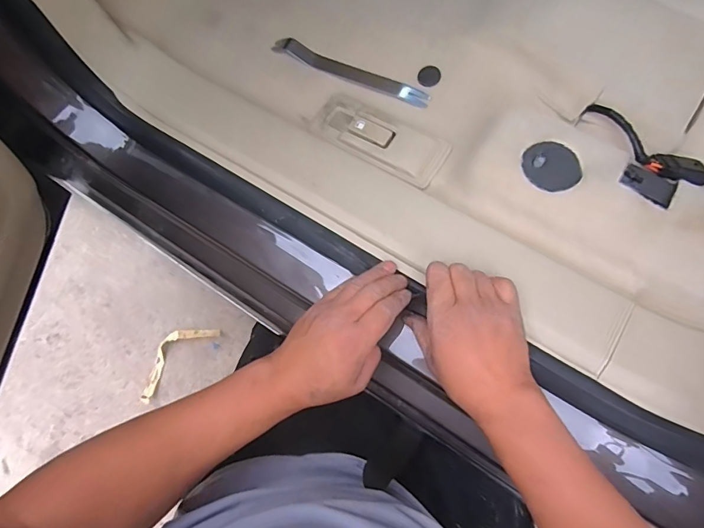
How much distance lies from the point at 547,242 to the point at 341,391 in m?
0.269

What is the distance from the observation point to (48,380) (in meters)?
0.867

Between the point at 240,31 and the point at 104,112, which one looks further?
the point at 240,31

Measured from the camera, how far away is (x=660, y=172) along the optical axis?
482 millimetres

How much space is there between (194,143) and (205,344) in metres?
0.462

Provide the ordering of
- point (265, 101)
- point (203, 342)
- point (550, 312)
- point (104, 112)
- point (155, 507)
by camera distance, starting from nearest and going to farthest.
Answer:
point (155, 507) < point (550, 312) < point (104, 112) < point (265, 101) < point (203, 342)

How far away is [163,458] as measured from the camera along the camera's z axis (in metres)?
0.366

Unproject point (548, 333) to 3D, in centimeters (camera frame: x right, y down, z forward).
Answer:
(19.9, 7.0, 44.3)

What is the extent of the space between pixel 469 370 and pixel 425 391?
0.193 meters

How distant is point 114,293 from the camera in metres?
0.923

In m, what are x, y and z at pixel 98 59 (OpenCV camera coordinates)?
(-0.304, -0.245, 0.525)

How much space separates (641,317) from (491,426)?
0.639 feet

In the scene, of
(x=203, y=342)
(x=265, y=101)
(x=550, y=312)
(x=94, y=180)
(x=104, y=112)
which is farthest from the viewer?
(x=203, y=342)

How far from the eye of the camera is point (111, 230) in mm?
960

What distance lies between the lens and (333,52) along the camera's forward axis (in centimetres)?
59.0

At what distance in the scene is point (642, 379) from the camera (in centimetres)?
40.8

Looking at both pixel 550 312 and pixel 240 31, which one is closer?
pixel 550 312

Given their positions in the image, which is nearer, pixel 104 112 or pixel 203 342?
pixel 104 112

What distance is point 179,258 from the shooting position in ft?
2.073

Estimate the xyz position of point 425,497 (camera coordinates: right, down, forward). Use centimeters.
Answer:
(8.7, 27.5, 51.5)

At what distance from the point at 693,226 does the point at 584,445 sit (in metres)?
0.264

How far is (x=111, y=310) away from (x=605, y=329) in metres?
0.895

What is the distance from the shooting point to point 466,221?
50.0cm
